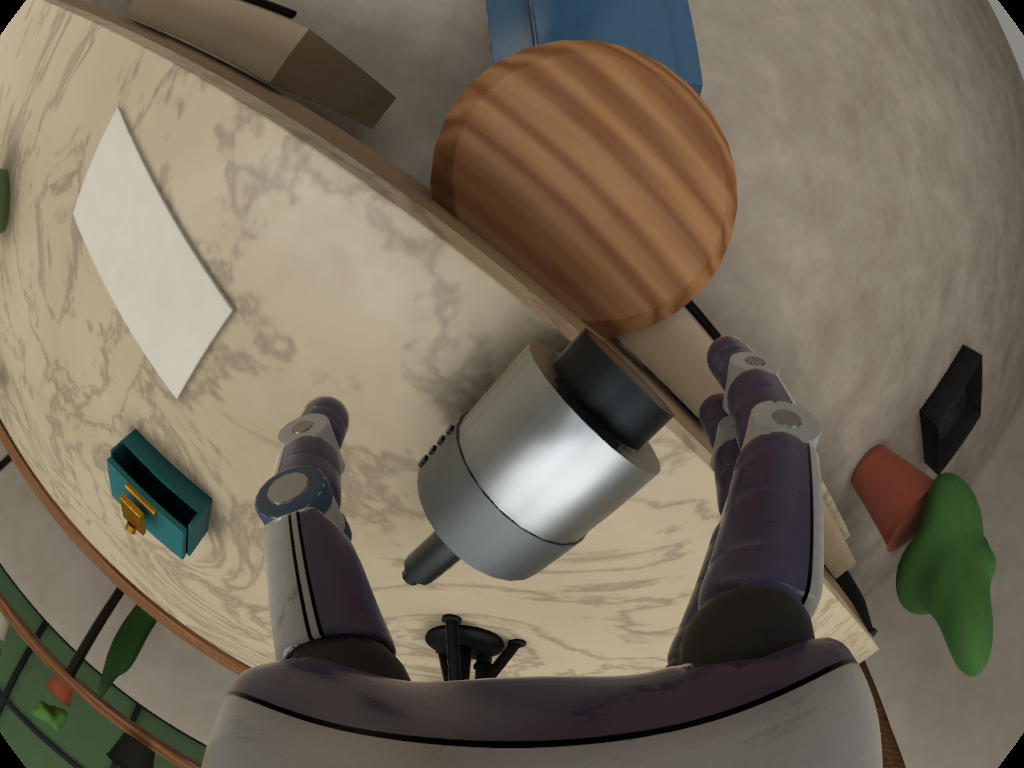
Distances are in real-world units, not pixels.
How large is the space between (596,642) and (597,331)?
43.0 cm

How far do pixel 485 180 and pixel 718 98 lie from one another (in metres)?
1.015

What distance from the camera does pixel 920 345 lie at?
43.01 inches

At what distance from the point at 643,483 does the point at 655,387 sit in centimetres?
36.5

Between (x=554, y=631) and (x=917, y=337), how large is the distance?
7.185 ft

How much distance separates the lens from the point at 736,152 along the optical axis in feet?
2.832

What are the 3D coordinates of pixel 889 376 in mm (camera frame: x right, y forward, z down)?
(1877, 1177, -37)

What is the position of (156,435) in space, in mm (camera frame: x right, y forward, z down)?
(-407, 287, 59)

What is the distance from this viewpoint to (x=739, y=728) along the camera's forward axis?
1.8cm

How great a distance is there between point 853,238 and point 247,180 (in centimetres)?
172.7

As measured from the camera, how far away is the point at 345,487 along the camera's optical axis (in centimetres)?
29.8

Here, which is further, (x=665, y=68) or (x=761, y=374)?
(x=665, y=68)

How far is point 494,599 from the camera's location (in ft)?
1.206

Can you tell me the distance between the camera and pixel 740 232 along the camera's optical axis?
0.978 metres

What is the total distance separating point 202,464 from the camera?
299mm

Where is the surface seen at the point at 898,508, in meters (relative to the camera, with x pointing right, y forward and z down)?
(1.856, 1.024, 0.598)

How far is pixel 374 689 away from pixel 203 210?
31.6 cm

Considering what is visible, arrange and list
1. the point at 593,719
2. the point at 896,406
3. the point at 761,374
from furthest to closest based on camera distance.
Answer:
1. the point at 896,406
2. the point at 761,374
3. the point at 593,719

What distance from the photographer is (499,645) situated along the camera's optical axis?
1.344ft

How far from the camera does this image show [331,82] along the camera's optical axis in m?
0.454

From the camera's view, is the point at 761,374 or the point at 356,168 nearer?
the point at 761,374

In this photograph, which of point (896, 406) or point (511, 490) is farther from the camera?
point (896, 406)

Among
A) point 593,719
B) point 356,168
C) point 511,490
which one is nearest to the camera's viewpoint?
point 593,719
